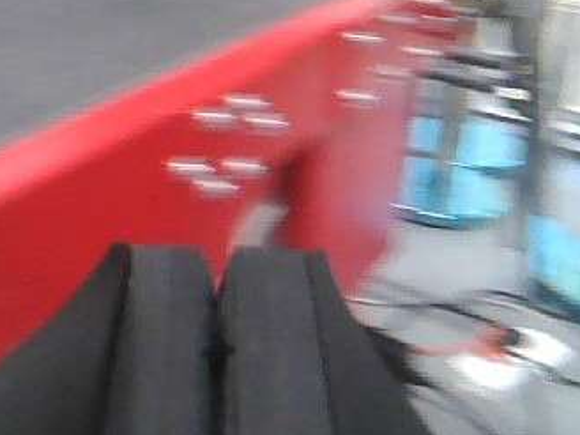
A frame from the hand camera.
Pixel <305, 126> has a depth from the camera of 70 centimetres.
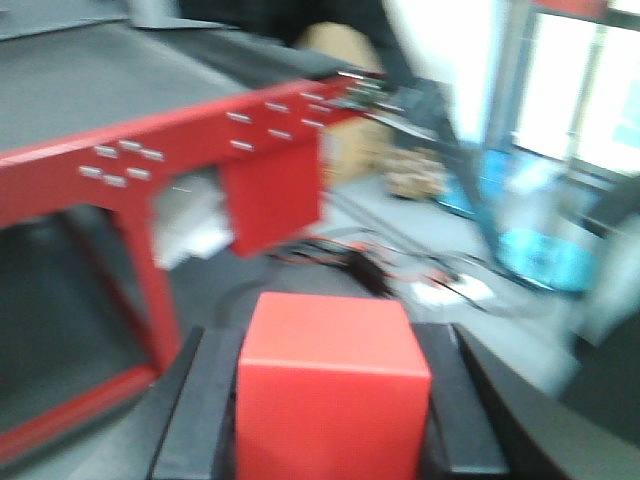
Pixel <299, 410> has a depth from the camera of 9 centimetres.
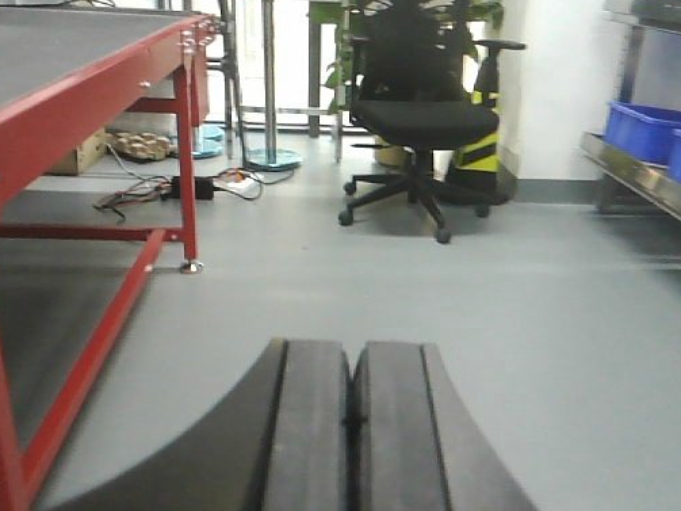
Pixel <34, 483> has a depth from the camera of 116 centimetres.
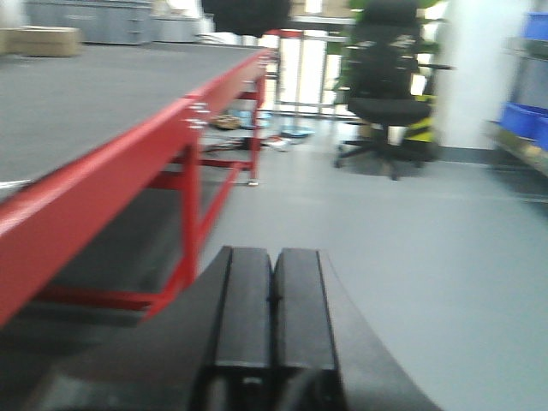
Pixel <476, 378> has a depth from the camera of 123 centimetres.
